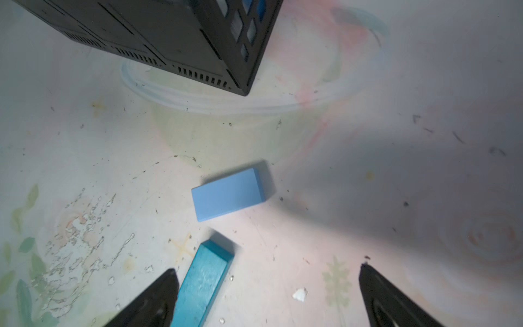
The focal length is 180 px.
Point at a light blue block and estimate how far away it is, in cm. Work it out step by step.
Position in the image: (235, 192)
Edge pixels: (194, 205), (261, 183)
Span in the image = √((261 - 194)² + (205 - 183)²) = 71 px
Physical span ≈ 6.2 cm
Distance = focal length × physical span / span in the image = 180 × 6.2 / 71 = 15.7 cm
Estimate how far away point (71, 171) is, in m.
0.219
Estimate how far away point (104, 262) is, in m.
0.196
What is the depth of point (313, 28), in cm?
16.9
